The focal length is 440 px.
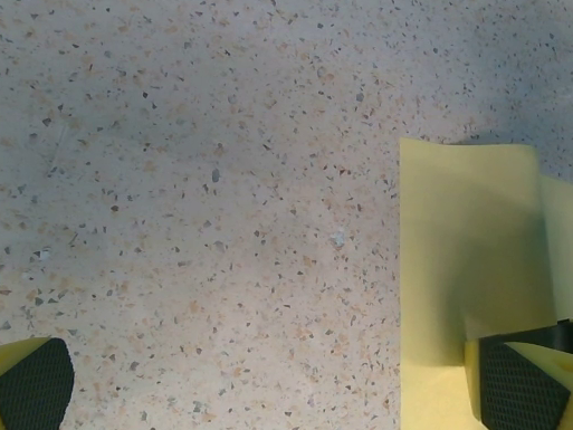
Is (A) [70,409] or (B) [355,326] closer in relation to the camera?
(A) [70,409]

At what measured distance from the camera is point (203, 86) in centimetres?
17.7

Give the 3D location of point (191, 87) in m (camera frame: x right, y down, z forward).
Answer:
(-0.039, -0.052, 0.175)

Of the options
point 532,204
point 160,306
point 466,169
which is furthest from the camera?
point 532,204

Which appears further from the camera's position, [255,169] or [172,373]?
[255,169]

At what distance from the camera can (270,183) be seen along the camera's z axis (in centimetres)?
18.7

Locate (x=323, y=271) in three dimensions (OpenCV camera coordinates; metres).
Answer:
(0.016, 0.025, 0.196)

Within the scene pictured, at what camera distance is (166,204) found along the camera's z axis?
16.7 centimetres

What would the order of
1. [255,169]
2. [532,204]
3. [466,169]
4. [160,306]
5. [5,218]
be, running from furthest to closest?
[532,204] > [466,169] > [255,169] > [160,306] > [5,218]

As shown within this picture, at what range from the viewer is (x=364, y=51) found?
21.7 centimetres

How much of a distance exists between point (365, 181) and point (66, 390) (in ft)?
0.51

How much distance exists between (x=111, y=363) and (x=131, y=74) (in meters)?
0.11

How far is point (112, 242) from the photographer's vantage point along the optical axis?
0.16m

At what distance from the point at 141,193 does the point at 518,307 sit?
0.704 ft

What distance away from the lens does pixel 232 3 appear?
0.19m

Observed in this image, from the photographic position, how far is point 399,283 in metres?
0.21

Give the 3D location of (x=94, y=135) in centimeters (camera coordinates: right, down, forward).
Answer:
(-7.1, -2.9, 15.6)

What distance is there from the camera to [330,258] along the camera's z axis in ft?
0.65

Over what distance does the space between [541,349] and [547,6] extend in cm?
29.4

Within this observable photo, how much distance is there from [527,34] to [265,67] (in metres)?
0.19

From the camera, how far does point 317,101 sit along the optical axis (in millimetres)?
202

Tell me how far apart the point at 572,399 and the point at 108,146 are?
0.15 m

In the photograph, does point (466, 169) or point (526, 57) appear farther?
point (526, 57)
